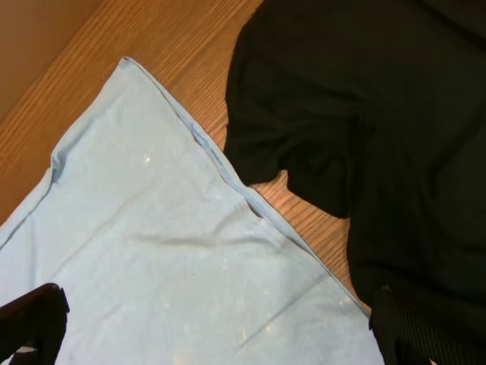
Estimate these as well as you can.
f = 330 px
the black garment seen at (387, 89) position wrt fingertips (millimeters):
right 180, then up 14, then forward 292
